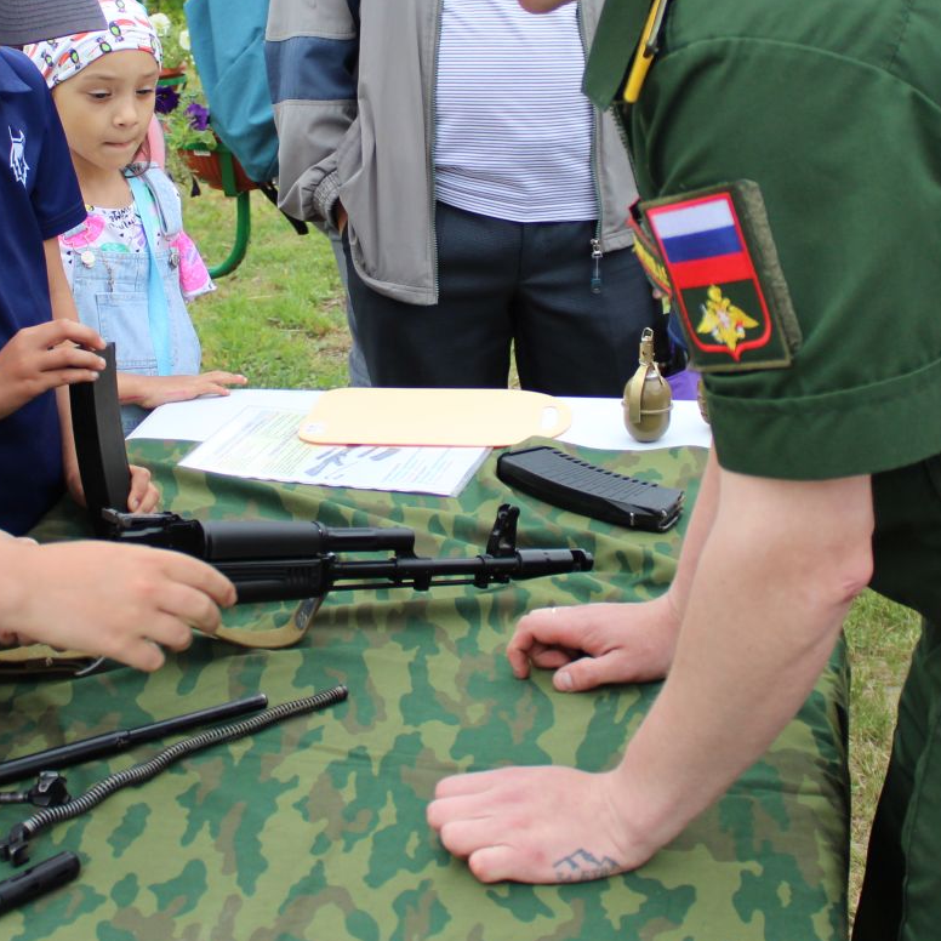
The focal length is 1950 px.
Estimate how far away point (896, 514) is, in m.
1.25
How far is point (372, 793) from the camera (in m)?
1.34
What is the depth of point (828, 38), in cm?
107.7
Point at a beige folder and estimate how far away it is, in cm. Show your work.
Position in the image: (432, 416)
Opposite edges: (300, 425), (571, 416)
Size in the image = sqrt((571 - 300)^2 + (425 - 416)^2) = 271 px
True size: about 29.0 cm
Distance from the camera = focal length * true size / size in the image = 1950 * 29.0 / 271 = 208.7 cm
